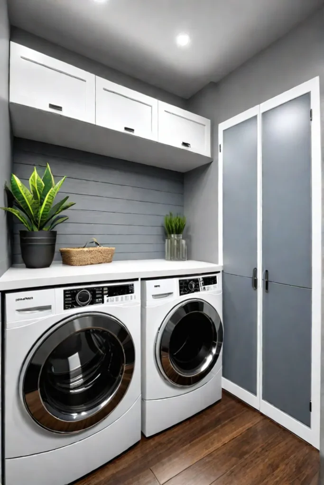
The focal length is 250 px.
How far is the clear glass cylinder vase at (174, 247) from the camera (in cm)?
243.4
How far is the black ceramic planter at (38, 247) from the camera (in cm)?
158.4
